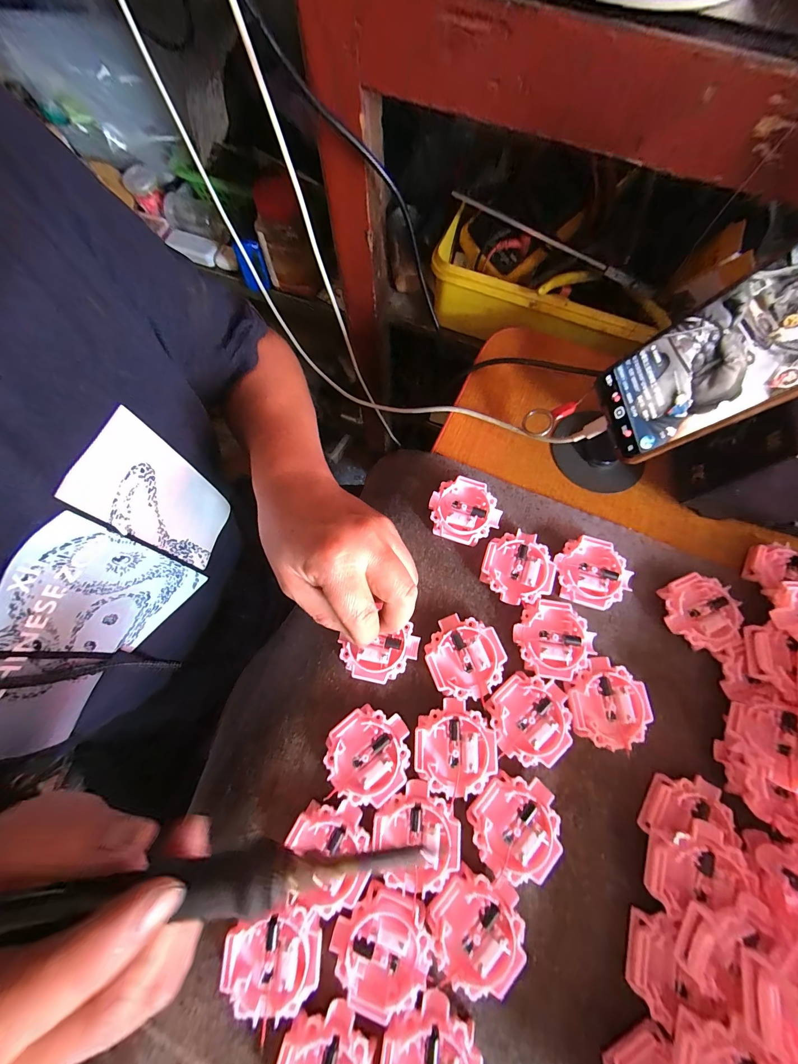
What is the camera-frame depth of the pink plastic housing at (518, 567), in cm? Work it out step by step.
Edges: (481, 567), (556, 567)
True size across the view ≈ 5.8 cm
Apparent size = 556 - 481 = 75 px
Focal length ≈ 340 px
Depth = focal length * true size / apparent size = 340 * 5.8 / 75 = 26.3 cm
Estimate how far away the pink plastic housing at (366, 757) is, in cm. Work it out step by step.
Edges: (366, 705), (366, 807)
True size across the view ≈ 6.7 cm
Apparent size = 807 - 705 = 102 px
Depth = focal length * true size / apparent size = 340 * 6.7 / 102 = 22.3 cm
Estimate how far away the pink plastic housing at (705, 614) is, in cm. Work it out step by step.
Edges: (680, 577), (727, 648)
True size across the view ≈ 6.5 cm
Apparent size = sqrt((727 - 680)^2 + (648 - 577)^2) = 85 px
Depth = focal length * true size / apparent size = 340 * 6.5 / 85 = 26.0 cm
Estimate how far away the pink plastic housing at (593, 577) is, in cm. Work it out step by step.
Edges: (557, 573), (633, 573)
True size across the view ≈ 5.9 cm
Apparent size = 633 - 557 = 76 px
Depth = focal length * true size / apparent size = 340 * 5.9 / 76 = 26.4 cm
